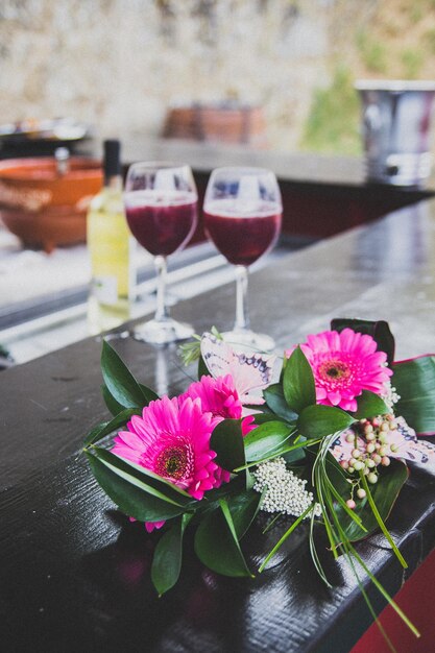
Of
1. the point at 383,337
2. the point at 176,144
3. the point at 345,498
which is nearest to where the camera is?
the point at 345,498

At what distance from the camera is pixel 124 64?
550cm

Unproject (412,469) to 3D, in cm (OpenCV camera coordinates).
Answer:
(15, 11, 59)

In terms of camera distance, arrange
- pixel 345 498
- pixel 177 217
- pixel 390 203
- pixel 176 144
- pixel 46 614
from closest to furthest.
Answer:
pixel 46 614 < pixel 345 498 < pixel 177 217 < pixel 390 203 < pixel 176 144

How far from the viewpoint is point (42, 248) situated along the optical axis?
1.53 m

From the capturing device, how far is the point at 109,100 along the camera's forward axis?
546 cm

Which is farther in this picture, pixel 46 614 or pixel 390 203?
pixel 390 203

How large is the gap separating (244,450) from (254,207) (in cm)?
48

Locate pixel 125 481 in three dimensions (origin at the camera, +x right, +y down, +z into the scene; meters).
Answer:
(-0.06, 0.10, 0.46)

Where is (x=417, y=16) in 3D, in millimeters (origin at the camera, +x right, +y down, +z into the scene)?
(1956, -3031, 7332)

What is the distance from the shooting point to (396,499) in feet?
1.81

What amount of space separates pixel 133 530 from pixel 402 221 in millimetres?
1281

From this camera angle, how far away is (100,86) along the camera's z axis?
5336 mm

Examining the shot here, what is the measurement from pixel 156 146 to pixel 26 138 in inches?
28.9

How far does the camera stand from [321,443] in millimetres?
511

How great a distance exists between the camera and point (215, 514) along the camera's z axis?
48 cm

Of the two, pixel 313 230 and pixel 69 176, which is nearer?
pixel 69 176

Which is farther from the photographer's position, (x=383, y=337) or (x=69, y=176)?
(x=69, y=176)

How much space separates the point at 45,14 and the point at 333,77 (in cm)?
350

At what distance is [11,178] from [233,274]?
1.55 feet

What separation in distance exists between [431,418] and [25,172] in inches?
50.5

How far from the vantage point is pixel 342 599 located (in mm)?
441

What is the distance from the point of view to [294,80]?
719cm
